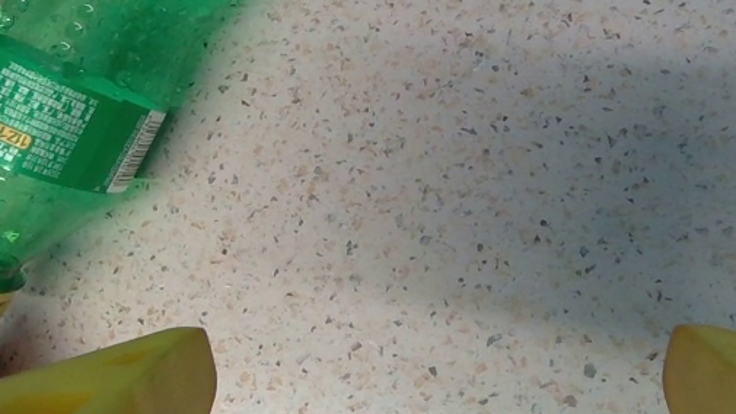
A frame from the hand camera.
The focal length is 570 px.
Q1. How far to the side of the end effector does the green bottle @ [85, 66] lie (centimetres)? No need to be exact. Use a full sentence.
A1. Measured left/right from the fingertips, the green bottle @ [85, 66] sits 11 cm left.

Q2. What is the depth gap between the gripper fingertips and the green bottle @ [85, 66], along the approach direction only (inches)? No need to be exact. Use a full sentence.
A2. The forward offset of the green bottle @ [85, 66] from the gripper's fingertips along the approach axis is 4 in.

